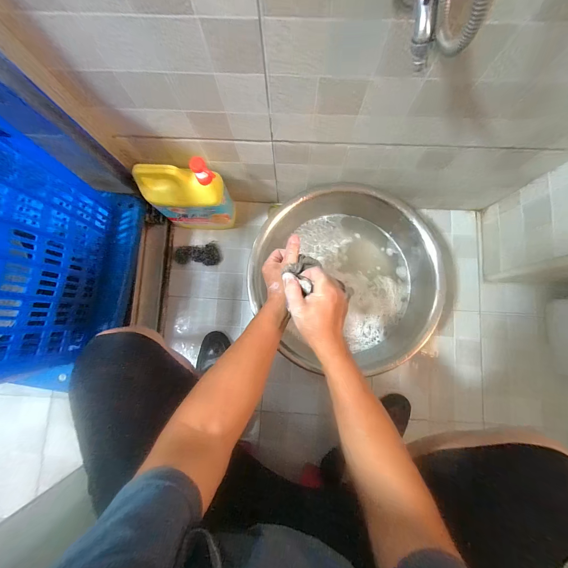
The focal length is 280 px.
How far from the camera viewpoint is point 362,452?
1.178 ft

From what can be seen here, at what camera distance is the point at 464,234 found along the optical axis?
803 millimetres

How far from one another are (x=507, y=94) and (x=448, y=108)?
74 millimetres

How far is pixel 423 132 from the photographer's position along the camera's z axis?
1.642ft

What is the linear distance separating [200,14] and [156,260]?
58.5 cm

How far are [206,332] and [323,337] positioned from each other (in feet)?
1.53

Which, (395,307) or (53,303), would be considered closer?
(53,303)

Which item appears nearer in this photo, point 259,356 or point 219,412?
point 219,412

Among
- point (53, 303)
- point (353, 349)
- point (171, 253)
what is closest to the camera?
point (53, 303)

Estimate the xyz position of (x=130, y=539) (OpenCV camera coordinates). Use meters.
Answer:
(-0.125, 0.208, 0.224)

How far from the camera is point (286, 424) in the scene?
761 millimetres

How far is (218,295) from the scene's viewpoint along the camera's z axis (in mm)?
796

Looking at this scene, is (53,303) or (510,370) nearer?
(53,303)

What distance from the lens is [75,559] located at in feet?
0.66

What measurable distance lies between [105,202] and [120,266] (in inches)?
5.80

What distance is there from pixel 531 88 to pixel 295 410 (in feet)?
2.63

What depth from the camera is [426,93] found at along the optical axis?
41.8 centimetres

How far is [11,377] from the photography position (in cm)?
46.1

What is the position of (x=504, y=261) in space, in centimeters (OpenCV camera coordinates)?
(57.4, -5.8, 71.6)

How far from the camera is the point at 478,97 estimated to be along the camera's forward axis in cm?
42.0

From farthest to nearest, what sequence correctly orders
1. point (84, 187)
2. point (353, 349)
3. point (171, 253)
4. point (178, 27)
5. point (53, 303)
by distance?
point (171, 253) > point (353, 349) > point (84, 187) > point (53, 303) > point (178, 27)

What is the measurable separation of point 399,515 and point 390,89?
0.56 meters

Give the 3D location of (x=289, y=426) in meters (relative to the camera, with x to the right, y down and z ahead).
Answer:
(0.015, 0.394, 0.759)
